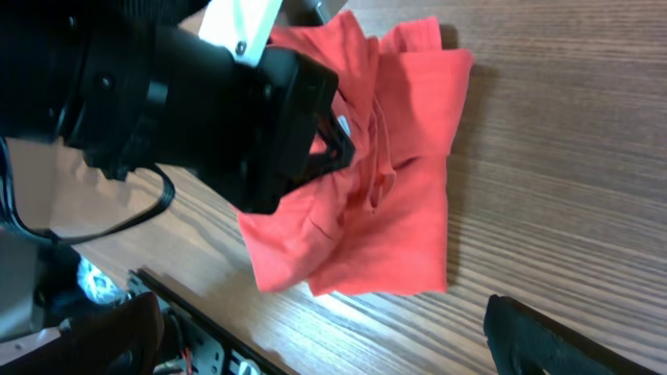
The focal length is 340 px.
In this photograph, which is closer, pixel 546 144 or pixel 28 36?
pixel 28 36

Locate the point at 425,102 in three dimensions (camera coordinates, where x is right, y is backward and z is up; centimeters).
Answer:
(7.3, -25.7, 6.4)

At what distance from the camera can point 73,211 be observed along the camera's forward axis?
692 millimetres

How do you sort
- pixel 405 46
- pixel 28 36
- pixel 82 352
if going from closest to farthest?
1. pixel 82 352
2. pixel 28 36
3. pixel 405 46

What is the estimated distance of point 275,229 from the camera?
258mm

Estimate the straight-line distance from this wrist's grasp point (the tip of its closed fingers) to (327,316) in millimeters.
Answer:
269

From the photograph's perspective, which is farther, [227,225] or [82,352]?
[227,225]

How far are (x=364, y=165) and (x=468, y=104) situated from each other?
3.90 inches

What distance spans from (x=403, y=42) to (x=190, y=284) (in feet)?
1.35

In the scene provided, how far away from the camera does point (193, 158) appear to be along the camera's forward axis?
0.447 feet

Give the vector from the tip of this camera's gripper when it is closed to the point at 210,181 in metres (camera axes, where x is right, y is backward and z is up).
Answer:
(-0.055, -0.061, 0.037)

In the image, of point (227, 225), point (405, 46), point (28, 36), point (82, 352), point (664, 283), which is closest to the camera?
point (82, 352)

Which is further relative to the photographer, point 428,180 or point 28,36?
point 428,180

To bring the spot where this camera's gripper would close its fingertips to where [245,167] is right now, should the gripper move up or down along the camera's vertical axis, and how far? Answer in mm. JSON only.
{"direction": "up", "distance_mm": 43}

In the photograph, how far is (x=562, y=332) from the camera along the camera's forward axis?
0.07 metres

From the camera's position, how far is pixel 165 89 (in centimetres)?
11.5

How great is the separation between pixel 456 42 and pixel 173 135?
0.801 feet

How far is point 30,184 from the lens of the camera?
72.7 cm

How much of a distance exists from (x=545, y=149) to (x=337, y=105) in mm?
155

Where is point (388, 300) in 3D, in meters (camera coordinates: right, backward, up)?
(0.053, -0.309, -0.104)

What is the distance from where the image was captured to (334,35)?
0.792 ft

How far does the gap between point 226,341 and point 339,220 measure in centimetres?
26.1

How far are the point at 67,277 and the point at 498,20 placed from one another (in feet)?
7.28

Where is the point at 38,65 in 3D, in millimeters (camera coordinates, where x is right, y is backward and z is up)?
(-81, -93, 34)

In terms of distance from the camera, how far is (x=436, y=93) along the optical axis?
0.25m

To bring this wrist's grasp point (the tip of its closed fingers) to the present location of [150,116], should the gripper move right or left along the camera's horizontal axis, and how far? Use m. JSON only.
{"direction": "left", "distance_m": 0.061}

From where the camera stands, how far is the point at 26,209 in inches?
28.80
